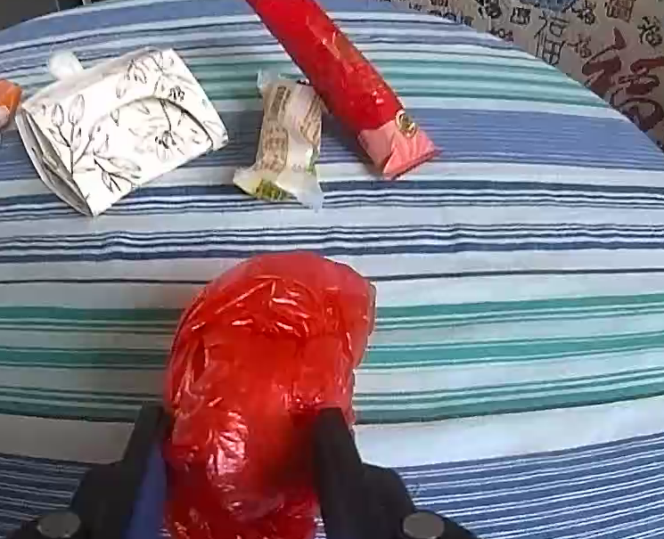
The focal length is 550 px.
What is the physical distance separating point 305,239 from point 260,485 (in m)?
0.137

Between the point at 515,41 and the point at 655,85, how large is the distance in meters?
0.185

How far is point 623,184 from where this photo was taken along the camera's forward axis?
26.8 centimetres

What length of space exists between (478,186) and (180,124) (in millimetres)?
146

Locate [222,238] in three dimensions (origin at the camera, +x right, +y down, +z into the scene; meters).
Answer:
(-0.045, -0.013, 0.225)

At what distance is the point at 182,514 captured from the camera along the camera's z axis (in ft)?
0.340

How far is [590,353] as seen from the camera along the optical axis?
193mm

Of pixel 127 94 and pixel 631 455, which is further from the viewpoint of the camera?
pixel 127 94

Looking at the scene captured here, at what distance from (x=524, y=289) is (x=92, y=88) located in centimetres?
20.8

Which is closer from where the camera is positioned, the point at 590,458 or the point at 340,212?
the point at 590,458

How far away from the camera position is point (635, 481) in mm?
158

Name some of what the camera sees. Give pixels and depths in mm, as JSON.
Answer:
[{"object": "pale snack wrapper", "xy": [288, 142], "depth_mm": 228}, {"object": "red foil packet", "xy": [337, 75], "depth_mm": 251}, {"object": "crumpled red plastic bag", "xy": [261, 373], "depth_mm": 112}]

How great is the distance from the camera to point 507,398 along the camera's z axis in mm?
179

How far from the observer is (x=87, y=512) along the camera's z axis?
0.072 m

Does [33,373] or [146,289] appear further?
[146,289]

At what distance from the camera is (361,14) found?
40.1cm

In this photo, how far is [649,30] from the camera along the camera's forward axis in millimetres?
516

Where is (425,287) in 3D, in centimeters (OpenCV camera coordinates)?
(3.7, 0.7, 21.2)
